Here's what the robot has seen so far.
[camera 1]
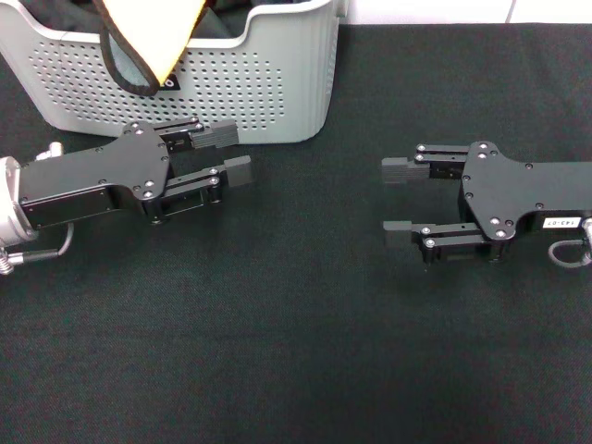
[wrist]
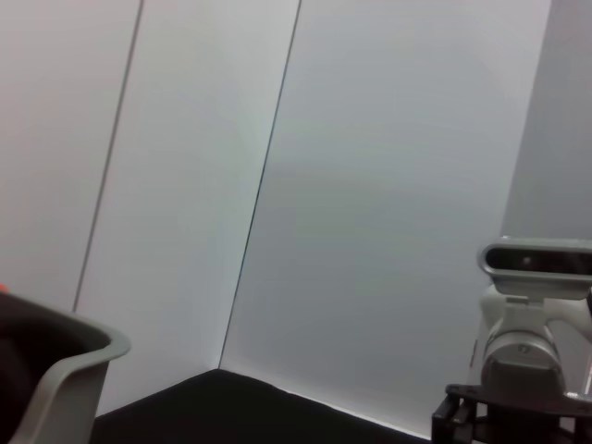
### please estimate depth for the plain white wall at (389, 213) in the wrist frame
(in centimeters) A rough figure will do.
89 centimeters.

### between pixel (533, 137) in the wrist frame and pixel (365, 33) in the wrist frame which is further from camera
Pixel (533, 137) in the wrist frame.

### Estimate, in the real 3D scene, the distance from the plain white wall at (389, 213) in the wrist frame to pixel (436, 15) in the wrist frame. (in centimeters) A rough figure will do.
32 centimeters.

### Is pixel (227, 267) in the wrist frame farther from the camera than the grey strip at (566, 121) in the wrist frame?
No.

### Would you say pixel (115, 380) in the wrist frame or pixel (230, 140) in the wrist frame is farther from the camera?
Pixel (230, 140) in the wrist frame.

